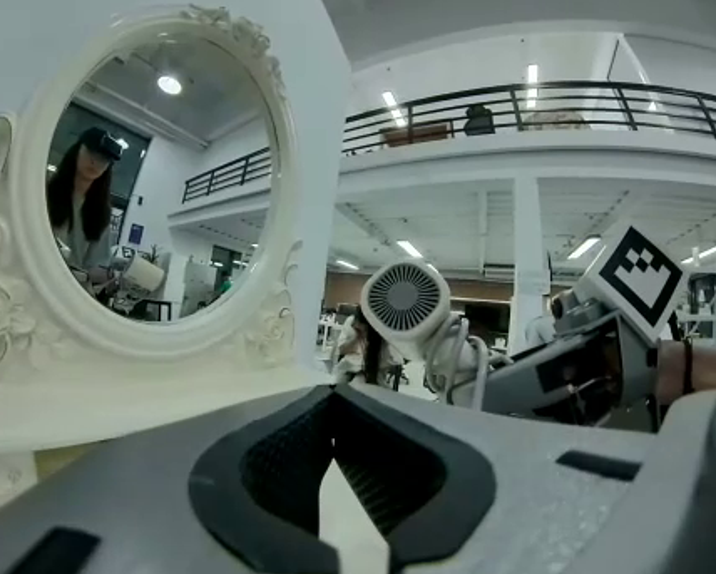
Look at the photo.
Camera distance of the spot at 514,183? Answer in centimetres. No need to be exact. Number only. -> 220
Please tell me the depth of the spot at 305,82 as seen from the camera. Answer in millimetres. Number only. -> 569
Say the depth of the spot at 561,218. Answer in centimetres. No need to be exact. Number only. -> 300
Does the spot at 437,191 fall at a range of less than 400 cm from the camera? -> yes
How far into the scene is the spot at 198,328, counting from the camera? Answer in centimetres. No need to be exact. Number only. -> 38
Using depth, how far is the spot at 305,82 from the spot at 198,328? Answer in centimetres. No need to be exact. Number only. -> 69
